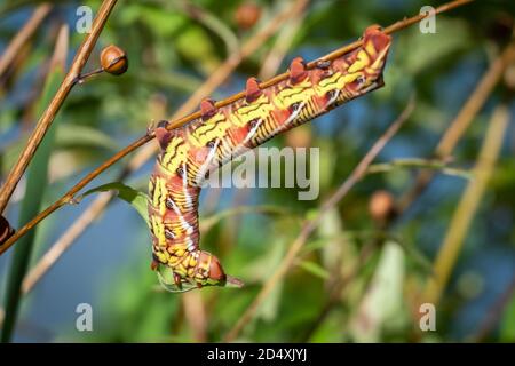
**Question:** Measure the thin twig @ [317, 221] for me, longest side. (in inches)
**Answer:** 2.6 in

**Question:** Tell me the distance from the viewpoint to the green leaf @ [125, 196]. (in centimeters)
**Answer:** 21.1 cm

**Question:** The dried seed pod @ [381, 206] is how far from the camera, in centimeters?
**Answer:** 28.3 cm

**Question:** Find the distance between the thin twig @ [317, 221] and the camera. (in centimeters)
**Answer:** 25.5 cm

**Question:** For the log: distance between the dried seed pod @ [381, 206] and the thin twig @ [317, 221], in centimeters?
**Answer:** 3.3 cm

